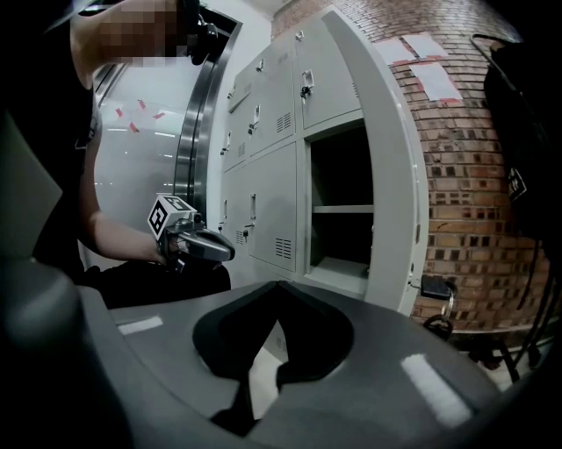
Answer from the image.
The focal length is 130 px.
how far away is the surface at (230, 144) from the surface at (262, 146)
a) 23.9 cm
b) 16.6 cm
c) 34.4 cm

c)

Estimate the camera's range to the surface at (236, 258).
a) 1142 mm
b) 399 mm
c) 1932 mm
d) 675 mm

d)

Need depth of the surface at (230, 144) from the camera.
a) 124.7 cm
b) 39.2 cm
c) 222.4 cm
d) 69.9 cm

d)

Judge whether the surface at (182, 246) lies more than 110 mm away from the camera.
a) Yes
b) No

a)

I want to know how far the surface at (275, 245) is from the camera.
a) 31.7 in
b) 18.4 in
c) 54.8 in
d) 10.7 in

b)

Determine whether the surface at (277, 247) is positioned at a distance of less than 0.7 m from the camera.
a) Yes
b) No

a)

